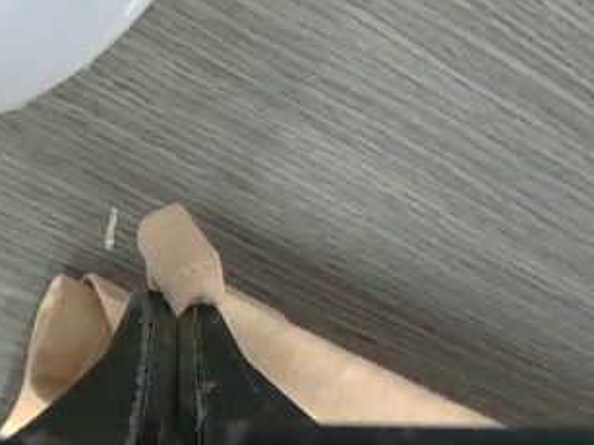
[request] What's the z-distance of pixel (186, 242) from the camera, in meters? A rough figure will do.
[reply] Approximately 0.17 meters.
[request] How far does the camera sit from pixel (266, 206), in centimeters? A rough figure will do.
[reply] Maybe 20 centimeters.
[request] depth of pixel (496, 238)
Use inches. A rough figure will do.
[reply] Estimated at 9 inches.
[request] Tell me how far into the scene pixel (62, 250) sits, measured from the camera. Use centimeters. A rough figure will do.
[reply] It's about 18 centimeters away.
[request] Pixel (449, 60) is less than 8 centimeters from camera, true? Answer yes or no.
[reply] No.
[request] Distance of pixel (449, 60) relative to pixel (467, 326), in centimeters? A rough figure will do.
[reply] I'd say 8 centimeters.
